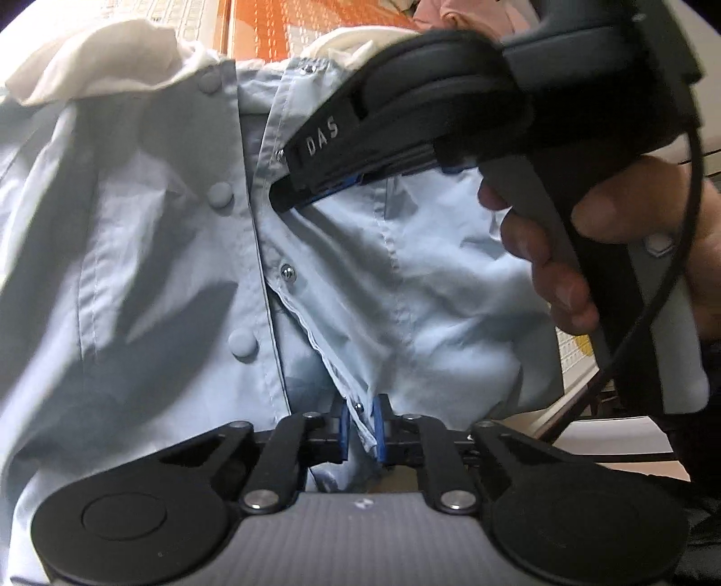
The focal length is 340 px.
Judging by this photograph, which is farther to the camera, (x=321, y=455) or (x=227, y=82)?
(x=227, y=82)

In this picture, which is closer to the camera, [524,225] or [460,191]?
[524,225]

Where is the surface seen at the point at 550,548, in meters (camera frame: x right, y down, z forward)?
(0.032, 0.042, 0.042)

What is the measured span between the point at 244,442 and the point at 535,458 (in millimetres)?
83

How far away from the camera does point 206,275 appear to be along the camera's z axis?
0.143 metres

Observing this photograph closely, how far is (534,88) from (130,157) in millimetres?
169

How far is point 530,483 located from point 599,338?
84 millimetres

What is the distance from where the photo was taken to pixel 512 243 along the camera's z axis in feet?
0.399

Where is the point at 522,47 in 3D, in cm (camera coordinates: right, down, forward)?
(3.9, -6.6, 5.7)

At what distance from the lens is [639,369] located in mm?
100

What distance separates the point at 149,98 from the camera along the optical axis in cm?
12.2

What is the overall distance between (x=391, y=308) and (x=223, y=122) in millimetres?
152

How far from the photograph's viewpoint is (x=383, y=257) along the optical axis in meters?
0.206

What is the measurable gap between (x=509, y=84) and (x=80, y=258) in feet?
0.540

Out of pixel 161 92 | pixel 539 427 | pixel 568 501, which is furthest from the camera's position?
pixel 539 427

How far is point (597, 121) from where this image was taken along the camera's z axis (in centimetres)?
6.5

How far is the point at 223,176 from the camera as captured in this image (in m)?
0.158

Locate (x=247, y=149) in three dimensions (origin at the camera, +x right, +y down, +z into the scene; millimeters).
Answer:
(-70, -97, 173)

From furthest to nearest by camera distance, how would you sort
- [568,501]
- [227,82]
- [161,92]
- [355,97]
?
[227,82] → [161,92] → [355,97] → [568,501]

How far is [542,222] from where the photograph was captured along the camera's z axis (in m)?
0.108

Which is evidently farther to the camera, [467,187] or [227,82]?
[467,187]

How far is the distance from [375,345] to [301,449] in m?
0.106

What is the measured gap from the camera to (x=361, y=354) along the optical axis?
17.9 centimetres
